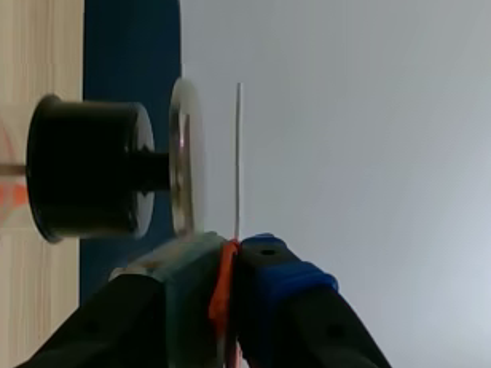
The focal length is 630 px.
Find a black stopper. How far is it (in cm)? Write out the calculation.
Position in the image: (94, 169)
Endpoints: (26, 168), (169, 168)
Apparent size = 169 - 26 = 143 px
Physical size ≈ 3.4 cm
Distance = focal length × physical size / apparent size = 630 × 3.4 / 143 = 15.0 cm
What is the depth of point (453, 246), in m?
1.63
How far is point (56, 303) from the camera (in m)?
0.50
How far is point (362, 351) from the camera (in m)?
0.09
